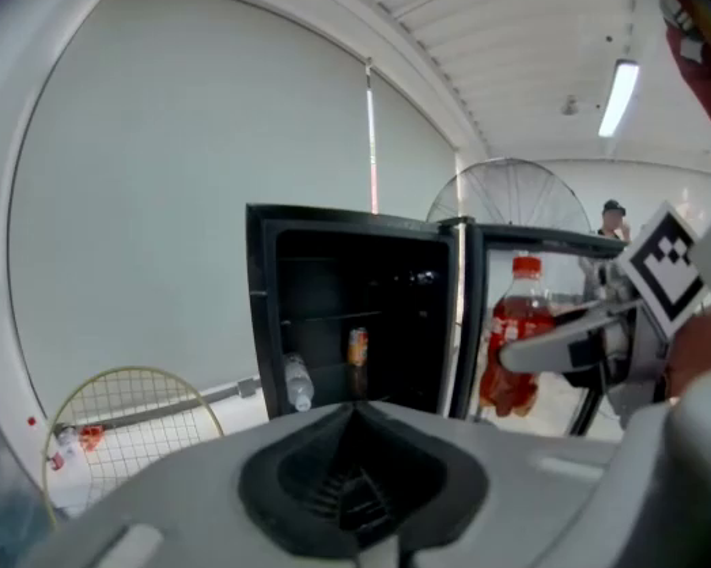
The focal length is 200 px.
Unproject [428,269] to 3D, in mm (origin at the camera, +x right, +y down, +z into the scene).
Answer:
(154, -31, 421)

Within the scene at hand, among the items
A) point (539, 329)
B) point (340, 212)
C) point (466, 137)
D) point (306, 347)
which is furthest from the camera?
point (466, 137)

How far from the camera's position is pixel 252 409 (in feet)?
2.361

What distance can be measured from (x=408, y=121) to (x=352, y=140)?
0.866m

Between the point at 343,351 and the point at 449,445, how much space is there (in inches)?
23.94

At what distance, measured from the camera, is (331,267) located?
60.8 centimetres

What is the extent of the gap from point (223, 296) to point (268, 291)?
66.5cm

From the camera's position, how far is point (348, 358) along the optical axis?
0.620 m

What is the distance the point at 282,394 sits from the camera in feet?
0.833

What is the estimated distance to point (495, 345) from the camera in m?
0.164

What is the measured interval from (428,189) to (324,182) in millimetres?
1209

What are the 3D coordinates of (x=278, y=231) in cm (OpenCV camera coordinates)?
(-9.6, -6.7, 24.5)

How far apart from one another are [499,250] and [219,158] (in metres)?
0.991

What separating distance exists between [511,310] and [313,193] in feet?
3.384

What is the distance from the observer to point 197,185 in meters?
0.639

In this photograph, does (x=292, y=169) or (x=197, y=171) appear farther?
(x=292, y=169)

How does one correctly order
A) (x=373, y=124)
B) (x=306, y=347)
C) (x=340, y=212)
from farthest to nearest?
(x=373, y=124) > (x=306, y=347) > (x=340, y=212)

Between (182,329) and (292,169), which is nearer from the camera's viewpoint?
(182,329)

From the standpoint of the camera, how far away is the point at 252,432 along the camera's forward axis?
65 mm

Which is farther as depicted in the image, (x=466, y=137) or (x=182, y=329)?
(x=466, y=137)

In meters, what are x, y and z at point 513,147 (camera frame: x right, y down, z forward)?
(2.479, -2.204, 2.498)

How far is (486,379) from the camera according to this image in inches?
6.49

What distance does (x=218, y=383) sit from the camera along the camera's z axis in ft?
2.402
